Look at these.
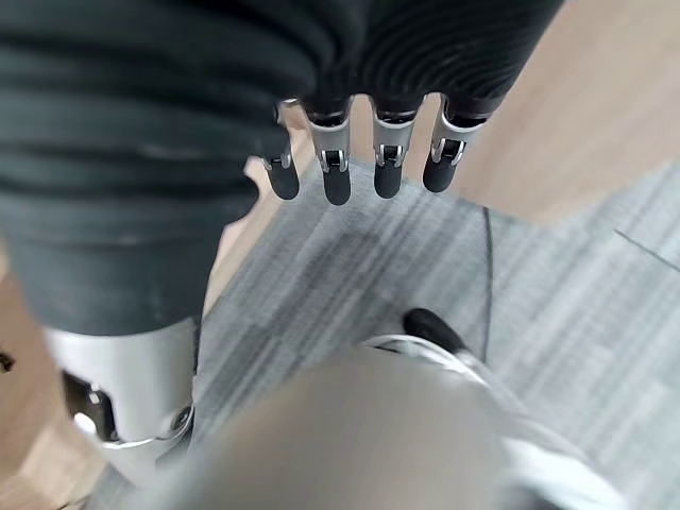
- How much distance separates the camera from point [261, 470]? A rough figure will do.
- 0.12 m
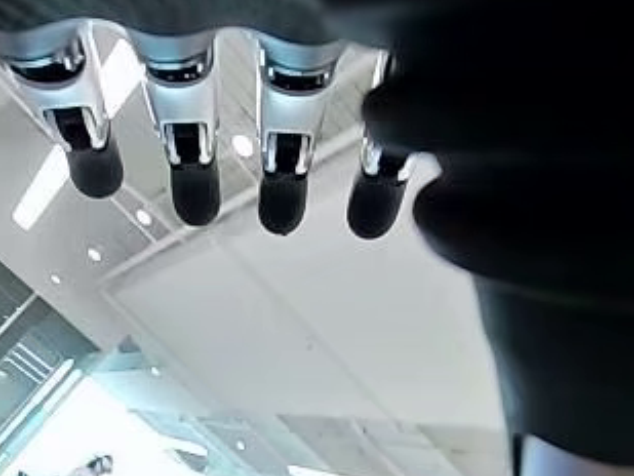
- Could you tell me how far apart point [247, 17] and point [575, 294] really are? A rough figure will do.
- 0.05 m
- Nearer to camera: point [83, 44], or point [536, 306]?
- point [536, 306]
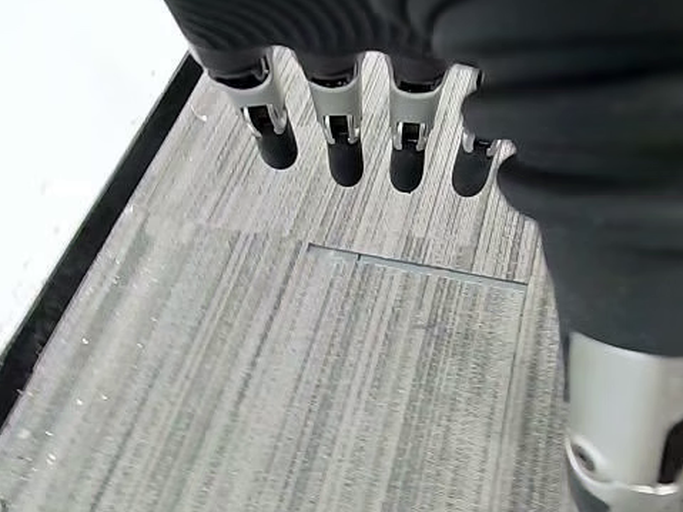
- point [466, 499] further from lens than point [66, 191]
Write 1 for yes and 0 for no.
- 0
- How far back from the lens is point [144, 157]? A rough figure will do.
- 0.83 m
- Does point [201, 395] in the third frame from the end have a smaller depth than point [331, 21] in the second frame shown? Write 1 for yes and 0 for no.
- 0
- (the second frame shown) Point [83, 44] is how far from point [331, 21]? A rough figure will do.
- 0.07 m
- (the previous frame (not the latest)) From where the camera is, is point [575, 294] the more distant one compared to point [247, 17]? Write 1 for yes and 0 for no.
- 0
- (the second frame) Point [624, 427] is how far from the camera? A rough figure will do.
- 0.08 m
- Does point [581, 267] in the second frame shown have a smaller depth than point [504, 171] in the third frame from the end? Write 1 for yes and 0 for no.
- 1
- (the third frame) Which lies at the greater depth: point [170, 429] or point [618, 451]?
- point [170, 429]
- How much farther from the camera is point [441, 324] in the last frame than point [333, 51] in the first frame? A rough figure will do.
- 0.49 m
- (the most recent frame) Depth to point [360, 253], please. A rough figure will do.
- 0.63 m
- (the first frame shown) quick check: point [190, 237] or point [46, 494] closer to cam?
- point [190, 237]
